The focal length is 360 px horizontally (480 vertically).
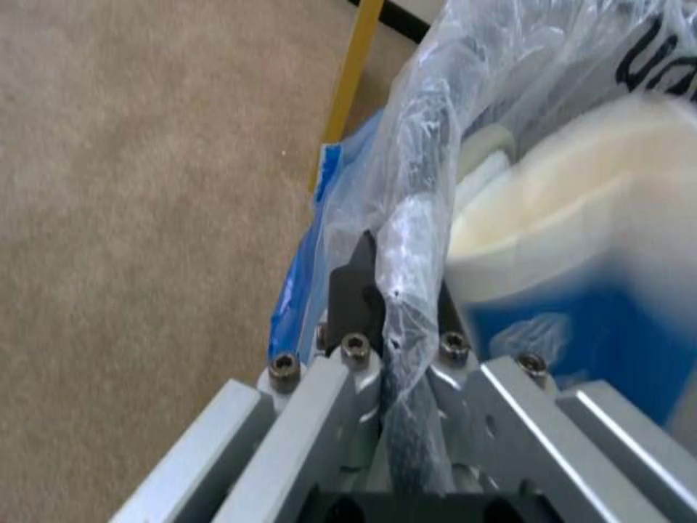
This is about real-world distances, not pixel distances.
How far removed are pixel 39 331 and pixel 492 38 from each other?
40.0 cm

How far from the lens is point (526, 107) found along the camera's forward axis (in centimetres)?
15.3

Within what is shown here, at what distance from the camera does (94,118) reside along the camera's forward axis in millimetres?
462

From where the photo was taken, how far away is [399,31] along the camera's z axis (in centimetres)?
93.1

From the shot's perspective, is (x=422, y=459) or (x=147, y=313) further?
(x=147, y=313)

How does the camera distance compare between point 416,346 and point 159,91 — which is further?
point 159,91

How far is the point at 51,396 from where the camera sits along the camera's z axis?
0.292 meters

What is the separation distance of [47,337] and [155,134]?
0.245 meters

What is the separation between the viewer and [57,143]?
0.426m

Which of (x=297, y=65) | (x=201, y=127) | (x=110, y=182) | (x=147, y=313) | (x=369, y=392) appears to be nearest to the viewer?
(x=369, y=392)

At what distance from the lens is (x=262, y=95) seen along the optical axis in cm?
59.4

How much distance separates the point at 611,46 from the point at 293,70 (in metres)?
0.605

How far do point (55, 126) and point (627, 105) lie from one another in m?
0.573

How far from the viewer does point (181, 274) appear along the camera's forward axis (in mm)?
382

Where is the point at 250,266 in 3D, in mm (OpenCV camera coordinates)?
(-116, 3, 414)

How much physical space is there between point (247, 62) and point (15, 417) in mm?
514

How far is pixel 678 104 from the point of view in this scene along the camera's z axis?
0.151 meters

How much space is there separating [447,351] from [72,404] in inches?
13.29

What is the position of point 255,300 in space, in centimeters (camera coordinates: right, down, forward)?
(-10.5, 3.1, 39.3)

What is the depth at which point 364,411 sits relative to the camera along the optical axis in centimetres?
9.1

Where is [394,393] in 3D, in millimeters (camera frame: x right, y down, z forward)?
(12, 26, 93)

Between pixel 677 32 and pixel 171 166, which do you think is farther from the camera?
pixel 171 166

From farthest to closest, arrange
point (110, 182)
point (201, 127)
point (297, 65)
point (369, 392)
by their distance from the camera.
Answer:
point (297, 65)
point (201, 127)
point (110, 182)
point (369, 392)
